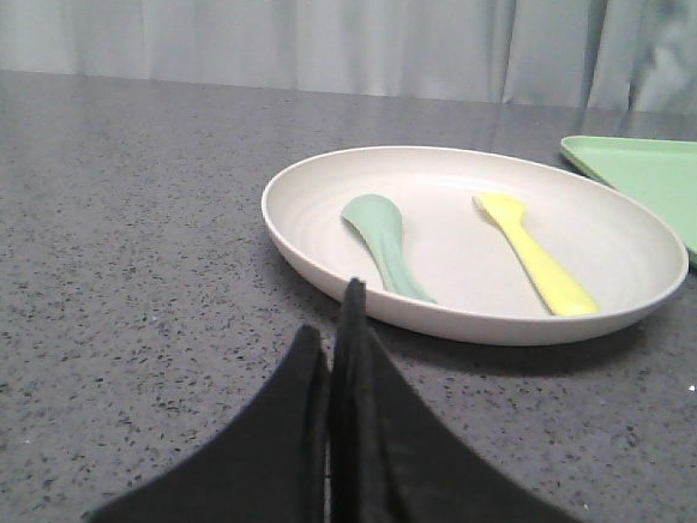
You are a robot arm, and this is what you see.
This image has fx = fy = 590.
### The spot at (560, 192) — depth?
A: 39.8 centimeters B: 12.5 centimeters C: 22.3 centimeters
A: 39.8 centimeters

### Given the spot at (18, 372) and the spot at (659, 152), return the one farther from the camera.
A: the spot at (659, 152) B: the spot at (18, 372)
A: the spot at (659, 152)

### closest to cam between the spot at (78, 236) and the spot at (616, 376)?
A: the spot at (78, 236) B: the spot at (616, 376)
B: the spot at (616, 376)

